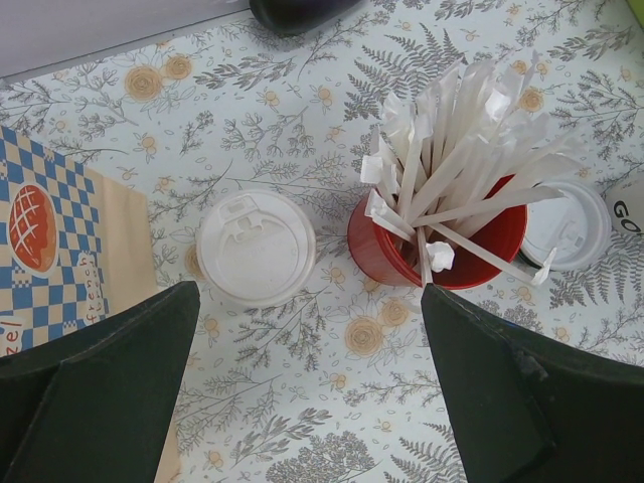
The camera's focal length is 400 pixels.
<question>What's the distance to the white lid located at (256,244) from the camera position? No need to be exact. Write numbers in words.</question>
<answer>twenty-nine centimetres</answer>
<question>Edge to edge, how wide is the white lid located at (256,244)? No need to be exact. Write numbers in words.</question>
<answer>eight centimetres</answer>
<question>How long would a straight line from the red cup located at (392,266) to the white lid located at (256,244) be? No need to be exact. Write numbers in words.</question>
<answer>ten centimetres</answer>
